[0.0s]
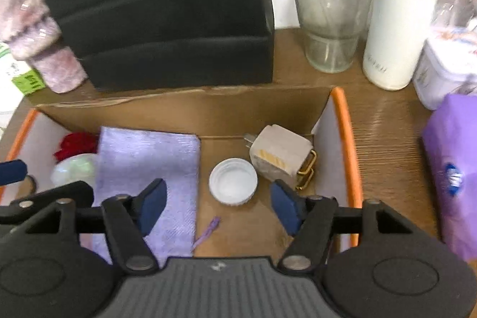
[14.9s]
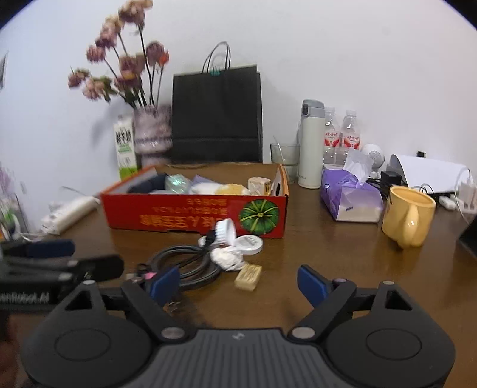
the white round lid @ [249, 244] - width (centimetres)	3.9
